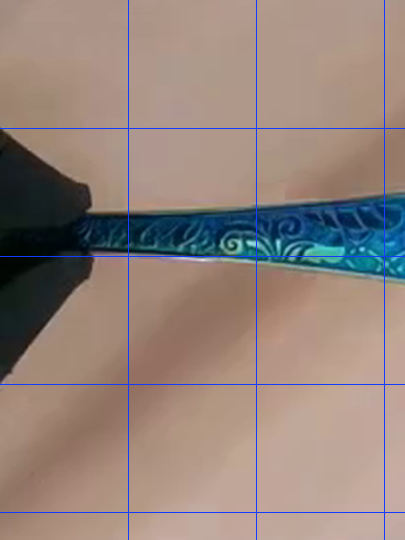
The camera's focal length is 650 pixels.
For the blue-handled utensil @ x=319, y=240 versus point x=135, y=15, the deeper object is point x=135, y=15.
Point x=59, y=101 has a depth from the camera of 208 mm.
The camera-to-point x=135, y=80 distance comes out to 214 mm.
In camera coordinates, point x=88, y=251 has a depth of 102 mm.
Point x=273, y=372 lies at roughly 251 mm from the camera.
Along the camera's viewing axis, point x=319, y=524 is 270 mm out.
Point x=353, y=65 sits 236 mm from the camera.
